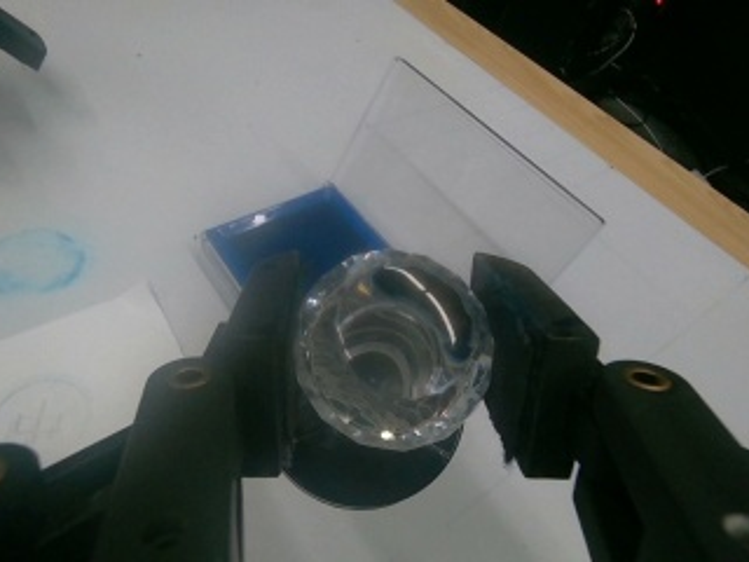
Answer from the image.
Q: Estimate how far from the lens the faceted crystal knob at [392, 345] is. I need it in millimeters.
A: approx. 90 mm
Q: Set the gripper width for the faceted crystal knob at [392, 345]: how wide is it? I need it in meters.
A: approx. 0.033 m
